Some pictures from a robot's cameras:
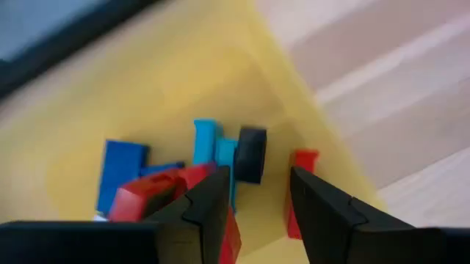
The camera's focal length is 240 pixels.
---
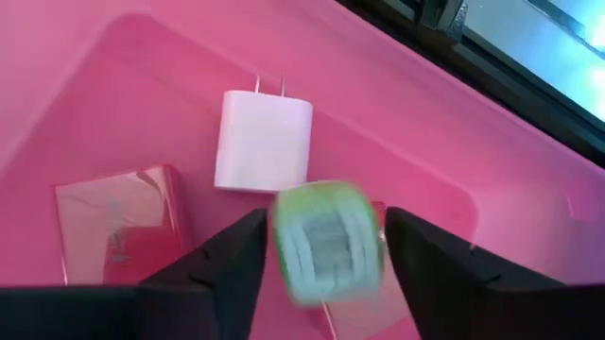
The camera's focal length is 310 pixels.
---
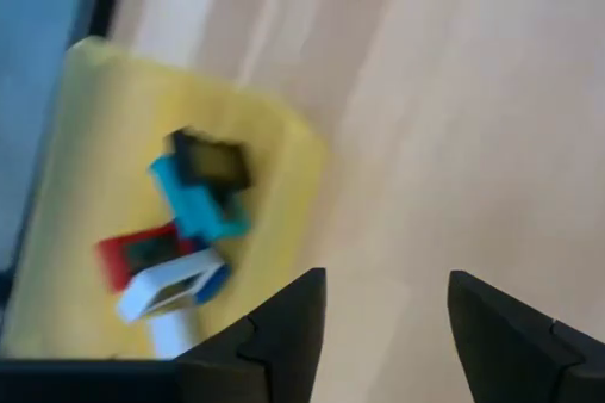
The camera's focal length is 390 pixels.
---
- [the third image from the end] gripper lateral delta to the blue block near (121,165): 0.109 m left
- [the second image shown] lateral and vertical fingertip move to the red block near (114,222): 0.084 m left, 0.005 m down
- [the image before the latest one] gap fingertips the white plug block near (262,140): 0.049 m
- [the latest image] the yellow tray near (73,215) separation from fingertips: 0.306 m
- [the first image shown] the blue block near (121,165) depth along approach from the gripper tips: 0.083 m
